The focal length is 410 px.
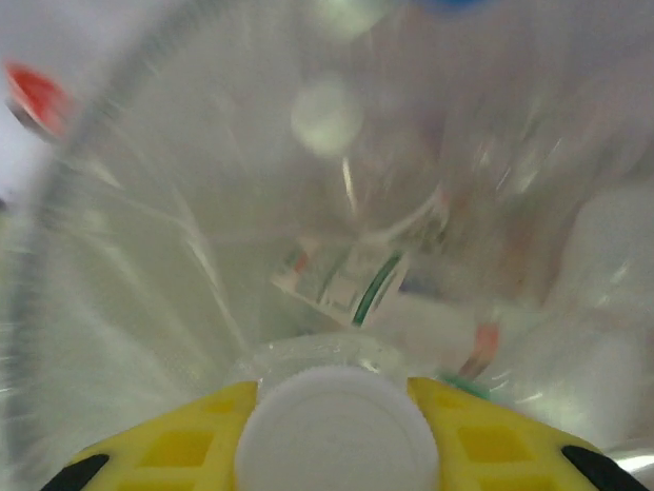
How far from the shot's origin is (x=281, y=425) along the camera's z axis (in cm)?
6.4

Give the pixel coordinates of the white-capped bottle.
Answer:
(334, 435)

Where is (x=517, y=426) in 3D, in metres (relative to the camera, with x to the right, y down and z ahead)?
(0.032, 0.031, 0.069)

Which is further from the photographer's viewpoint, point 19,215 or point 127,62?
point 19,215

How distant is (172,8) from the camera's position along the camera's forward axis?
0.925 ft

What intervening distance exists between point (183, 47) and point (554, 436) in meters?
0.341

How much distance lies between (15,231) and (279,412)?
554mm

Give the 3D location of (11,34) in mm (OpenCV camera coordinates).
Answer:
(-232, -155, 298)

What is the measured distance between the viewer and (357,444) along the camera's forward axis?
0.062m

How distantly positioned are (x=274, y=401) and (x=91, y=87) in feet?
1.235

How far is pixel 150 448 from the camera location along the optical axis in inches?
2.56

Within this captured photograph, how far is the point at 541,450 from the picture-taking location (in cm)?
6.2

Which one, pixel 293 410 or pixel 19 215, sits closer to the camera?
pixel 293 410

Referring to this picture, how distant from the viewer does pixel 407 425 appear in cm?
6.2

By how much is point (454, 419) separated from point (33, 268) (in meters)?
0.525

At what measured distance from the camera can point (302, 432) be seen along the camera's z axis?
63 millimetres

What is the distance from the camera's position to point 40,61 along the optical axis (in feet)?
1.050

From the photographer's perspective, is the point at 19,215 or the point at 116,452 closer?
the point at 116,452
